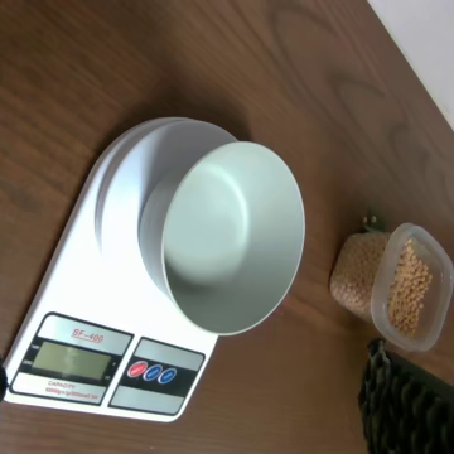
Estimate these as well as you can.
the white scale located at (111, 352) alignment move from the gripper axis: left 51 millimeters and down 129 millimeters
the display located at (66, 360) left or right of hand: left
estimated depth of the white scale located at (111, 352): 281 millimeters
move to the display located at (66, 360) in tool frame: left 77 millimeters, down 120 millimeters and forward 128 millimeters
